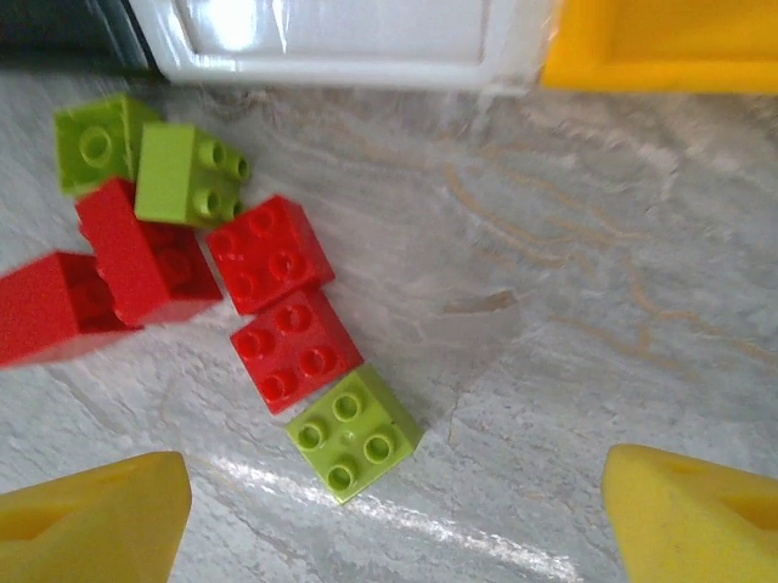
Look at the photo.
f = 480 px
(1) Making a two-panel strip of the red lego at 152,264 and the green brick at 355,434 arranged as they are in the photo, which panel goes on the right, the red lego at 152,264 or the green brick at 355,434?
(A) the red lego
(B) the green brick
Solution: B
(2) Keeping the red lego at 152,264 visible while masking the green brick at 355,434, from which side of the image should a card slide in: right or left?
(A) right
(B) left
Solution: A
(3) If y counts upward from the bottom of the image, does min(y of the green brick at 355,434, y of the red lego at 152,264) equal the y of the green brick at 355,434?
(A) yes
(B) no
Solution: A
